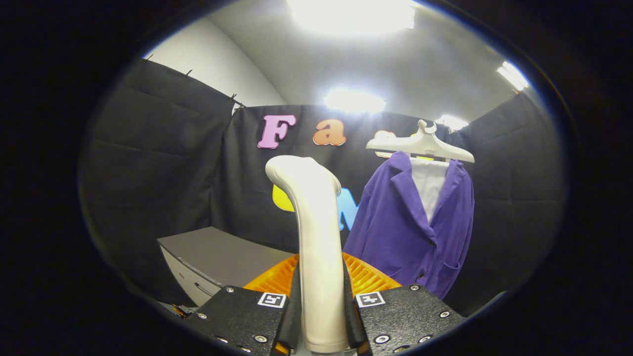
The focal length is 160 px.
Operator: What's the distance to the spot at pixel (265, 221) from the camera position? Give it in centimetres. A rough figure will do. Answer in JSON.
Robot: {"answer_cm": 99}
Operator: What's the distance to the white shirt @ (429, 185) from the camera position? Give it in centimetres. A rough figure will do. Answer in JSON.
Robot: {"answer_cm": 38}
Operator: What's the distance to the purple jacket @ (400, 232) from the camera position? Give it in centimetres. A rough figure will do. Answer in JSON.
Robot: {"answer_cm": 36}
